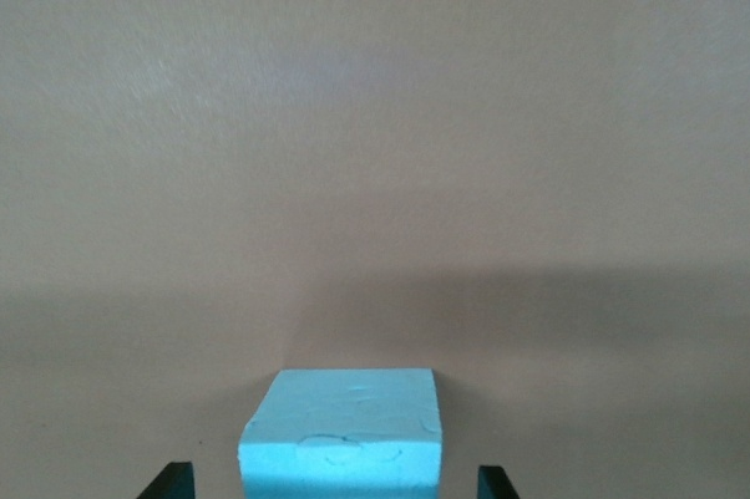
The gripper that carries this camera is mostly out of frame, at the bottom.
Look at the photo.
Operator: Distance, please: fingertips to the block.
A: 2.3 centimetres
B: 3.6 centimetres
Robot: B
